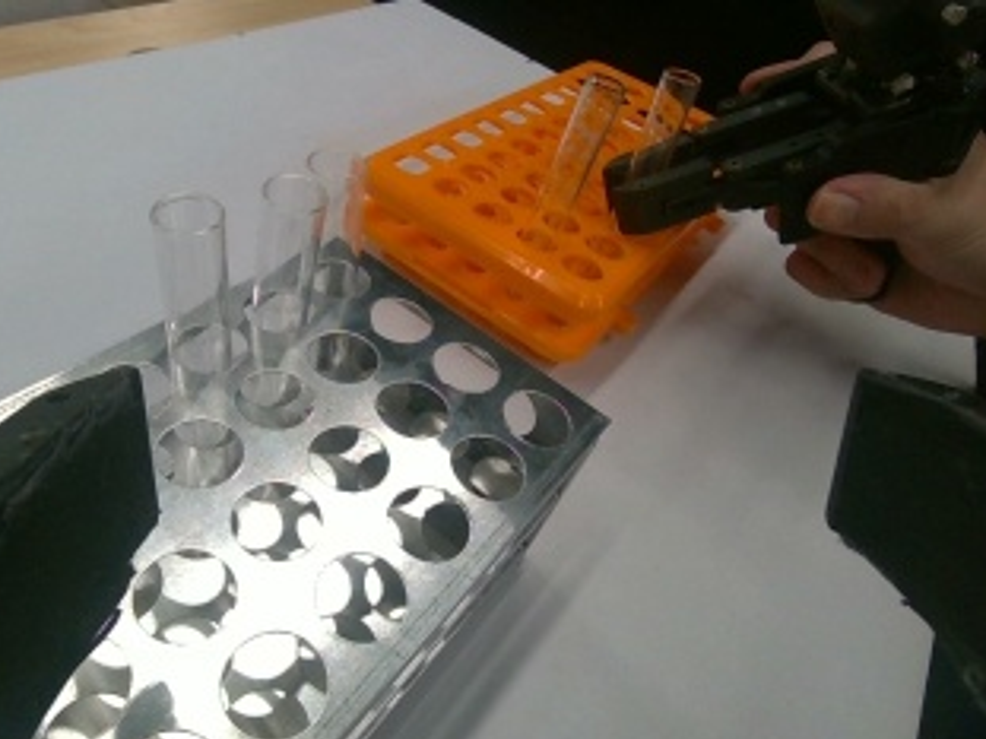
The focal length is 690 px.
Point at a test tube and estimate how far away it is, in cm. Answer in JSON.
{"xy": [188, 214], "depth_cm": 14.6}
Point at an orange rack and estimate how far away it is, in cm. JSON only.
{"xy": [546, 283], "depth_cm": 26.8}
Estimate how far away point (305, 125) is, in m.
0.403
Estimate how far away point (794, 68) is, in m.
0.298
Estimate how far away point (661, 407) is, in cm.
30.4
